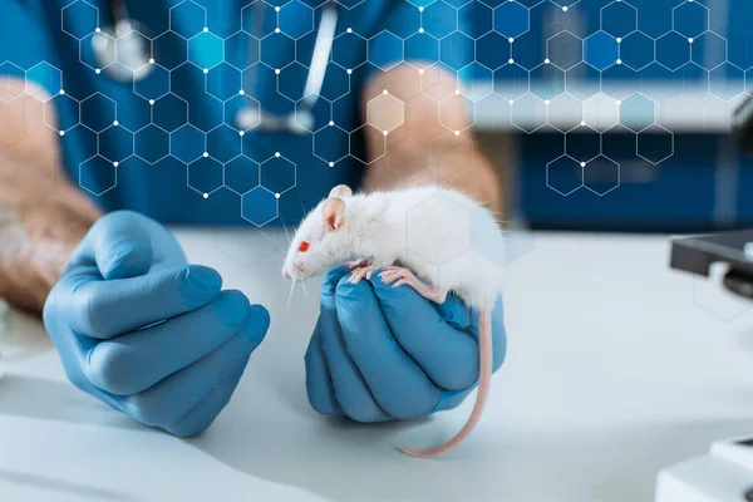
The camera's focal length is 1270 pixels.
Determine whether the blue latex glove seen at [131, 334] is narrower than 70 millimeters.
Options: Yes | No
No
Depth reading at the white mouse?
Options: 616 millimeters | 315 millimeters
616 millimeters
